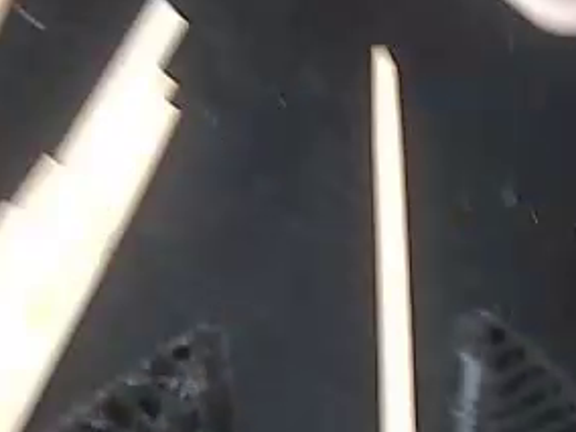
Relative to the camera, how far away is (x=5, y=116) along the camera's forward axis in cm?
23.0

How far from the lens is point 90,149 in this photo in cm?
23.1

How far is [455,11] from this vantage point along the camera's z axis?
0.236m

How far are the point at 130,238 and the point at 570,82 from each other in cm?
12.1

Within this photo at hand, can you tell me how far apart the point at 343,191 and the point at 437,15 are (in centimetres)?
5.2

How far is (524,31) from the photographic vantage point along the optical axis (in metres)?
0.237

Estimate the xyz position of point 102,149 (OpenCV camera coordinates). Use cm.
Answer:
(-4.6, -1.7, 23.2)

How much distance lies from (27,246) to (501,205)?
121mm

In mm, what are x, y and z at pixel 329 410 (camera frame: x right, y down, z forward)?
(11, 50, 234)

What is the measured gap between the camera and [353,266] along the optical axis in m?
0.235

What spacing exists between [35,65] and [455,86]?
0.105 metres

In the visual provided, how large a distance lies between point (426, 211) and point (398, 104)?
2.9 cm

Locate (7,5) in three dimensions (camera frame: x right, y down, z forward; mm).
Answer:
(-68, -51, 230)

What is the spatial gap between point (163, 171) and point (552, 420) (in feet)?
0.478

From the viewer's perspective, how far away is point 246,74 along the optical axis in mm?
233

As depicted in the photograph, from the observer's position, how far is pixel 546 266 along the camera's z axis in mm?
237

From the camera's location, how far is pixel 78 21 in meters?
0.231

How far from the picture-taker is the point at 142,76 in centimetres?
23.2
